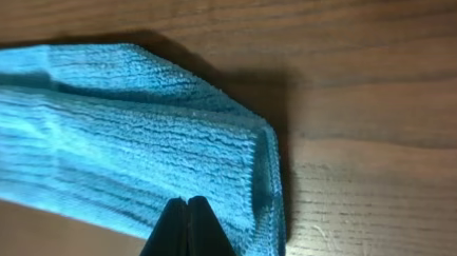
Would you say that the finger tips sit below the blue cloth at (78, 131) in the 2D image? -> Yes.
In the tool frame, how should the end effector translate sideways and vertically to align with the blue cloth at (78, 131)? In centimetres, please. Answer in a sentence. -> Shift 6.4 cm left and 3.4 cm down.
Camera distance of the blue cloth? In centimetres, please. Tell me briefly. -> Approximately 20.8 cm.
